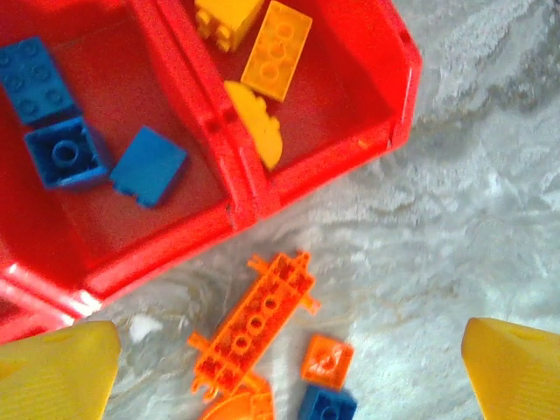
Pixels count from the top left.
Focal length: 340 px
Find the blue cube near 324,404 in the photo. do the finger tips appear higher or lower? Higher.
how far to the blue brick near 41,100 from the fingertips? 0.217m.
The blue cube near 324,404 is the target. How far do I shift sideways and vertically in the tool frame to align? Right by 0.026m / down by 0.153m.
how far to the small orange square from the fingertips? 0.178m.
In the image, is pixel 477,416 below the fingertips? Yes.
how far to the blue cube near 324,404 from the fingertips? 0.178m.
